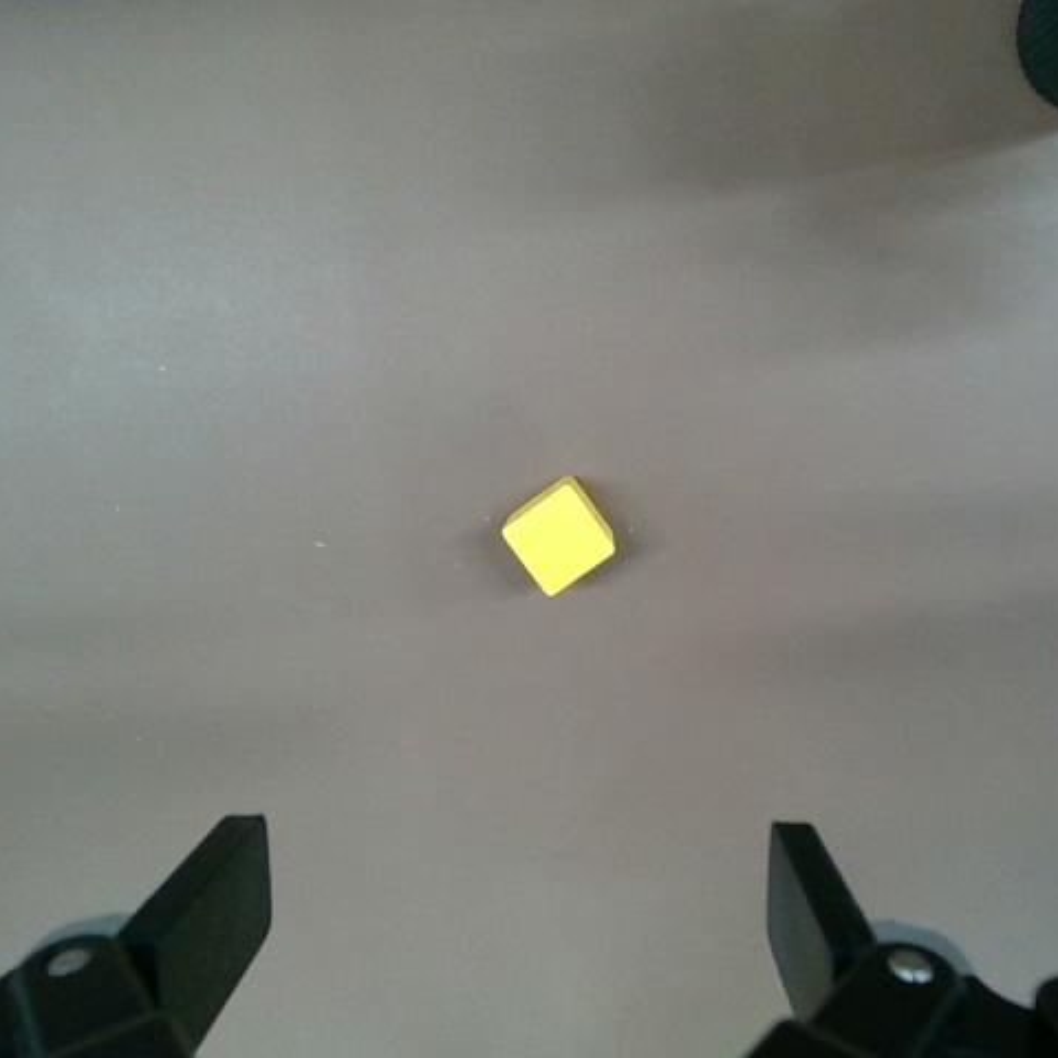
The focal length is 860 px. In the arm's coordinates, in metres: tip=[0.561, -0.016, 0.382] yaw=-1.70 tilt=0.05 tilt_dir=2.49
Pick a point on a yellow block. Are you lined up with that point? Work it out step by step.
Yellow block: at (560, 538)
Going straight down, the gripper lands at: (572, 545)
Error right in the image ~ -0.007 m
Error up in the image ~ 0.004 m
Image right, in the arm's axes = (cos(yaw), sin(yaw)) = (cos(-1.70), sin(-1.70)) = (-0.129, -0.992)
Image up, in the arm's axes = (-sin(yaw), cos(yaw)) = (0.992, -0.129)
Move = error right * image right + error up * image up = -0.007 * (-0.129, -0.992) + 0.004 * (0.992, -0.129) = (0.005, 0.006) m
Target = tip + move = (0.561, -0.016) + (0.005, 0.006) = (0.566, -0.010) m
Length of the move = sqrt(0.005**2 + 0.006**2) = 0.008 m
Lined up (within 0.02 m)? 0.008 < 0.02, so yes
